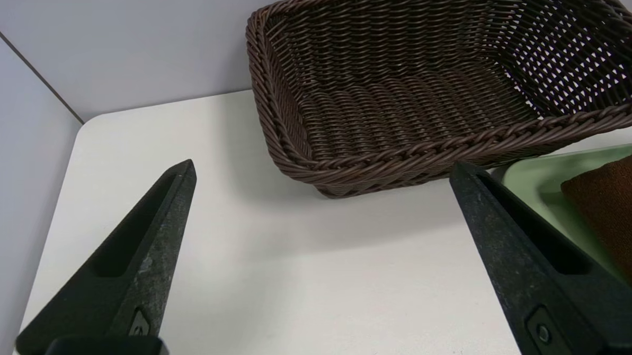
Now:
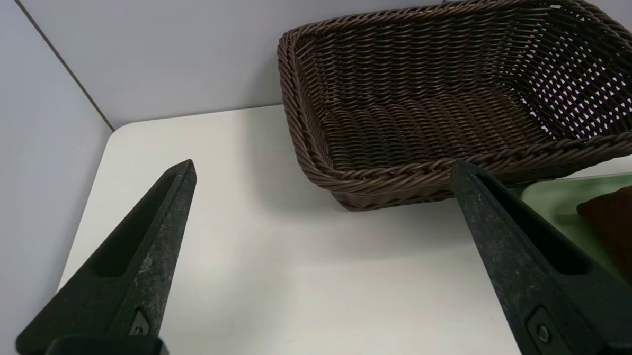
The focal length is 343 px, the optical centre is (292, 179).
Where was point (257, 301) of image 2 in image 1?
[237, 297]
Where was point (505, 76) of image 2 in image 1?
[488, 50]
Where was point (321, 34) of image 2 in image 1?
[292, 12]
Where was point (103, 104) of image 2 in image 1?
[68, 96]
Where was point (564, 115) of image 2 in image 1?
[549, 89]
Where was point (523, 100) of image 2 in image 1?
[507, 74]
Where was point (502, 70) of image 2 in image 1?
[485, 43]
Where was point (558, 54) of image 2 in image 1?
[542, 24]
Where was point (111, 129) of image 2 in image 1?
[80, 122]
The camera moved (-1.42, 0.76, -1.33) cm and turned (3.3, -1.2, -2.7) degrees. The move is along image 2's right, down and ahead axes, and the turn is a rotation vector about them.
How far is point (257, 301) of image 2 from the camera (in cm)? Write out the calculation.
Match in image 1: (237, 297)
Lens distortion: small
Without the rotation = (237, 297) rotated by (-3.3, 1.2, 2.7) degrees = (237, 316)
Parallax in x = 237 - 257 = -20 px
Pixels from centre = 237 - 292 = -55 px
Depth = (focal length · move right - pixels from centre · move ahead) / parallax = (343 · (-1.42) - (-55) · (-1.33)) / (-20) = (-487.06 - 73.15) / (-20) = -560.21 / (-20) = 28.0 cm
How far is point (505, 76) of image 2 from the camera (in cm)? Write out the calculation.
Match in image 1: (488, 50)
Lens distortion: small
Without the rotation = (488, 50) rotated by (-3.3, 1.2, 2.7) degrees = (499, 80)
Parallax in x = 499 - 505 = -6 px, too small to triangulate
Estimated depth ≈ 38.7 cm
